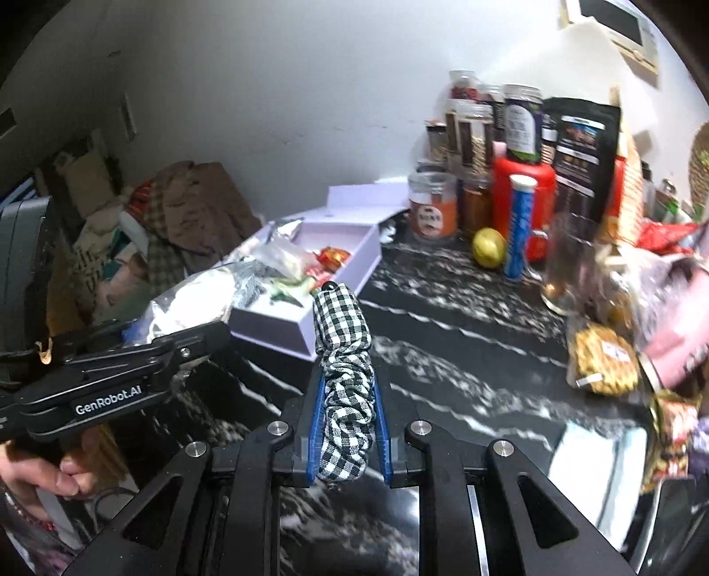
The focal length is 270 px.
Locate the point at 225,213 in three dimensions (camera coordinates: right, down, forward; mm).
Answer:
(-460, -334, 903)

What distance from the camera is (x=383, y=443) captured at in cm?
7.4

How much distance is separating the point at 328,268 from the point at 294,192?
22.68 inches

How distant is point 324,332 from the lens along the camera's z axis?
0.125m

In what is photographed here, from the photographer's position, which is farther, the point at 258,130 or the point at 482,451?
the point at 258,130

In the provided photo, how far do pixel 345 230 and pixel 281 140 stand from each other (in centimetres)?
54.5

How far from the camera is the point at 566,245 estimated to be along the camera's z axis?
0.738ft

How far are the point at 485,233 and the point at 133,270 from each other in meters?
1.214

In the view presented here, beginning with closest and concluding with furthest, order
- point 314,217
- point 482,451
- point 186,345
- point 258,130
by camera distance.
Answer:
point 482,451 → point 186,345 → point 314,217 → point 258,130

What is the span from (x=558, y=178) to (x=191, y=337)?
492 millimetres

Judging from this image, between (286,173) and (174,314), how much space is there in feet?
2.608

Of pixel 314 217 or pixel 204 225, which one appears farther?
pixel 204 225

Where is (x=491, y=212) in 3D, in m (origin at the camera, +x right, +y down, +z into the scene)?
(0.236, -0.151, 0.393)

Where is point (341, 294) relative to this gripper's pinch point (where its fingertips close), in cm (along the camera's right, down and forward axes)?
(-0.5, -4.1, 0.3)

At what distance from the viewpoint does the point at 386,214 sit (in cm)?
46.8

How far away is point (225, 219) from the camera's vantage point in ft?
2.966

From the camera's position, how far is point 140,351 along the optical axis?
4.03 inches

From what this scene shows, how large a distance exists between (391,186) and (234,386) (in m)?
0.537

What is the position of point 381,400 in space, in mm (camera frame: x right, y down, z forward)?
(12, 35, 94)

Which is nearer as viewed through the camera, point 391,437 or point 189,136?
point 391,437

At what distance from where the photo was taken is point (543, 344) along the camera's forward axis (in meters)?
0.249

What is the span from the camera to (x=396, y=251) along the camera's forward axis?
0.450 meters

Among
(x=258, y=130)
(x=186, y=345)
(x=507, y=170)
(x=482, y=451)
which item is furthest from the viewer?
(x=258, y=130)

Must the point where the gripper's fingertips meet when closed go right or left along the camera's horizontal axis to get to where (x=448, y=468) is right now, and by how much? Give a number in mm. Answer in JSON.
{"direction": "right", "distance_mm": 25}

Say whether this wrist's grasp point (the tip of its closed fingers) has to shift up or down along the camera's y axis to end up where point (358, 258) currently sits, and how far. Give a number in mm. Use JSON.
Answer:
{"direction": "up", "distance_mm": 97}

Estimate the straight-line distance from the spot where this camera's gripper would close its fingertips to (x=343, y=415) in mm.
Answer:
34

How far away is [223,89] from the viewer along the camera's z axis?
2.266 ft
